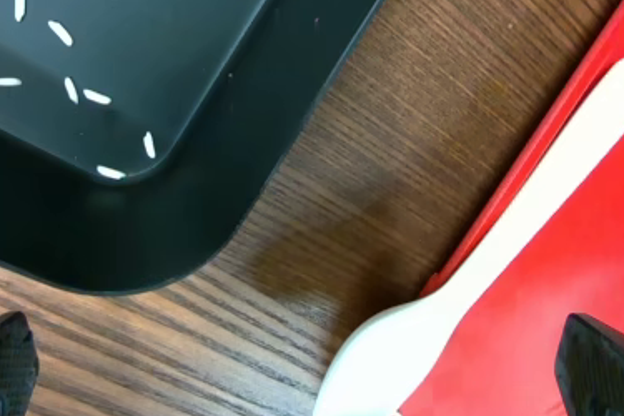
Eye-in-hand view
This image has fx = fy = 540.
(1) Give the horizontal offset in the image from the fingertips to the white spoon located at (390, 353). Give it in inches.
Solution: right: 1.0 in
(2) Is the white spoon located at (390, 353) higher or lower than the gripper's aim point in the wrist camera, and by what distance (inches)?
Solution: down: 1.7 in
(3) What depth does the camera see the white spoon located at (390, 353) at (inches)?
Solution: around 5.9 in
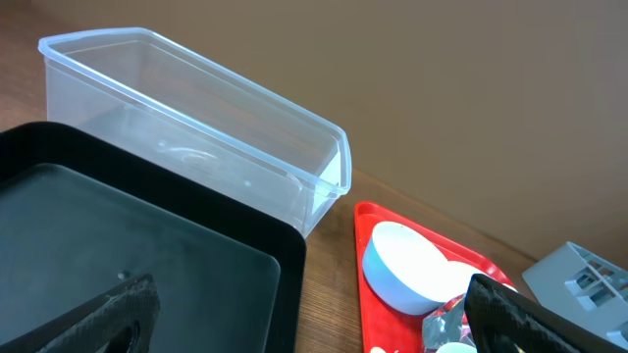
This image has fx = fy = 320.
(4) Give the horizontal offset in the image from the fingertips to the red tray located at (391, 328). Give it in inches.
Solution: right: 3.2 in
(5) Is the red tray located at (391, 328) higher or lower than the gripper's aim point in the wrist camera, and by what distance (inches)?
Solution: down: 8.5 in
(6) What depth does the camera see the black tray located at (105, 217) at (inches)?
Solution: around 11.0 in
